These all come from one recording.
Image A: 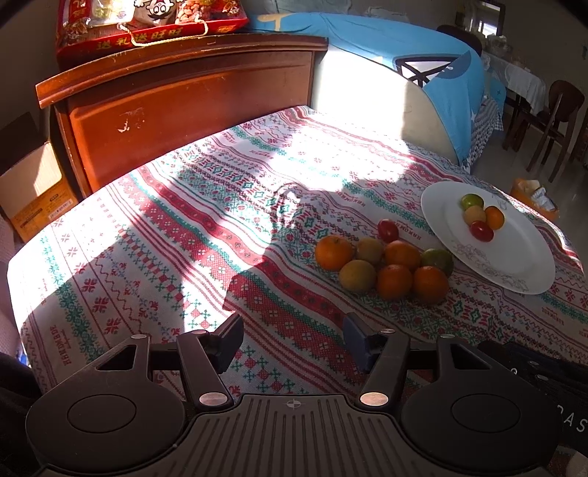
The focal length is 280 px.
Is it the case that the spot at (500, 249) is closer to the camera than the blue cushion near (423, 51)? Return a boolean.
true
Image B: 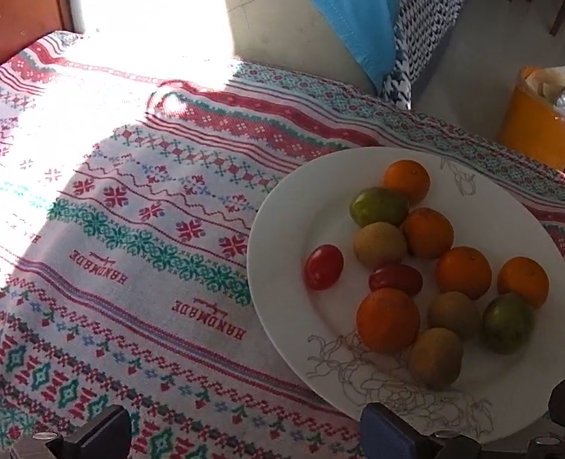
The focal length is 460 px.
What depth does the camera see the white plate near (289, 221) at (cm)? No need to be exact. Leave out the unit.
27
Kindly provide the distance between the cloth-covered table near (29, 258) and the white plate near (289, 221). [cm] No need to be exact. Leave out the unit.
15
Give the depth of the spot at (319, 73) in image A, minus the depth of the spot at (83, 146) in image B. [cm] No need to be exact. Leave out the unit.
16
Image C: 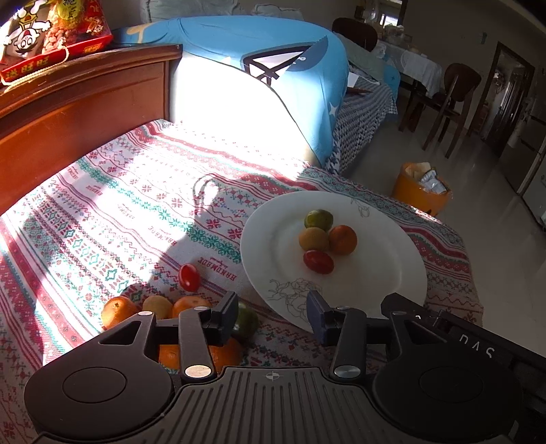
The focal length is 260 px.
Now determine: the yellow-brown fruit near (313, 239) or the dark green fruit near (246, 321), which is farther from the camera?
yellow-brown fruit
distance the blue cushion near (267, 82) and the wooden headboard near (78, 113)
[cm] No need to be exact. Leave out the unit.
29
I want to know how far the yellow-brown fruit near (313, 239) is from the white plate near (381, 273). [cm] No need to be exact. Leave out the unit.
8
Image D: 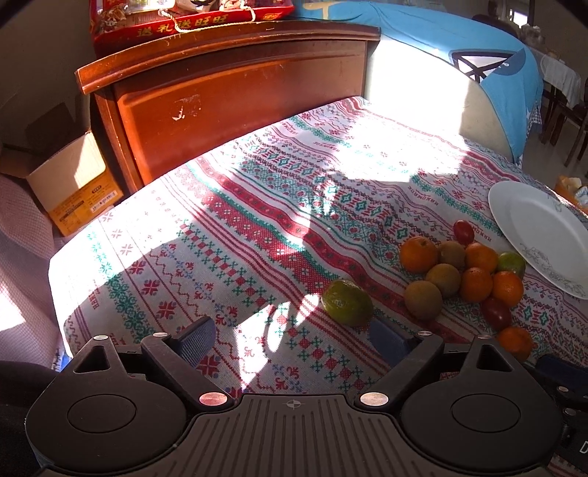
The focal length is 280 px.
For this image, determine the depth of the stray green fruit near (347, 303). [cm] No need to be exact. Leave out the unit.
17
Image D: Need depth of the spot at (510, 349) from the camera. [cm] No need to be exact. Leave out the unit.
14
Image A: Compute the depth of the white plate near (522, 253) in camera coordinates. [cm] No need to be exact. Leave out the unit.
26
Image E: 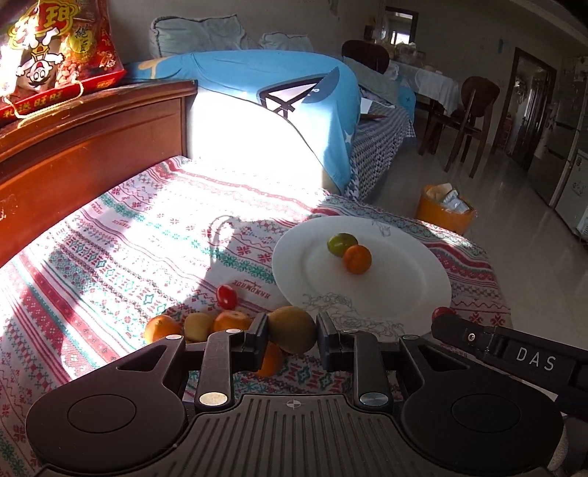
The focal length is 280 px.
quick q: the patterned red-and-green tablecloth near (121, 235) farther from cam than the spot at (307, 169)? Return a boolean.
false
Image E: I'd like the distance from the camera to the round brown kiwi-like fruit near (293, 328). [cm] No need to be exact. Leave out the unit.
13
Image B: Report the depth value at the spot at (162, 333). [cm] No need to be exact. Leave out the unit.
22
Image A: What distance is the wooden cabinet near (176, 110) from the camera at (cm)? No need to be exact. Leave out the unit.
30
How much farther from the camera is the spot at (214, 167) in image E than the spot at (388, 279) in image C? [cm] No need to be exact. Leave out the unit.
22
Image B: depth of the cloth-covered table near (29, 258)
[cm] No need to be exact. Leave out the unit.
24
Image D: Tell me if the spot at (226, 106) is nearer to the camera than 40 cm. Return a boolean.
true
